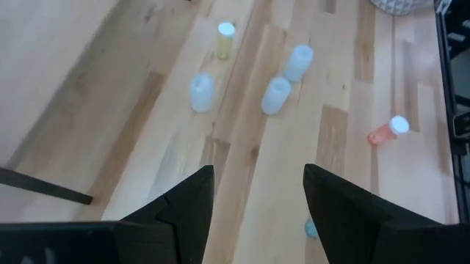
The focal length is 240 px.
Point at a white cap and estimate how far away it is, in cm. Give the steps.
Pixel: (399, 124)
Edge pixels: (395, 117), (403, 133)
Span in pixels = sqrt((403 - 395)**2 + (133 - 117)**2) = 18 px
Actual span ~ 2.6 cm
Distance from the camera = focal length * actual span / span in pixels = 240 * 2.6 / 18 = 34.7 cm
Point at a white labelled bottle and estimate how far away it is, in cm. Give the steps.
Pixel: (277, 91)
Edge pixels: (266, 91), (285, 100)
Span in pixels = sqrt((285 - 266)**2 + (100 - 91)**2) = 21 px
Actual span ~ 3.1 cm
Distance from the camera = focal length * actual span / span in pixels = 240 * 3.1 / 21 = 35.4 cm
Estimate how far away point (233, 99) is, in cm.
39.0
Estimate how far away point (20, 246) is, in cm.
3.6
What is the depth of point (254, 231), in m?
0.317
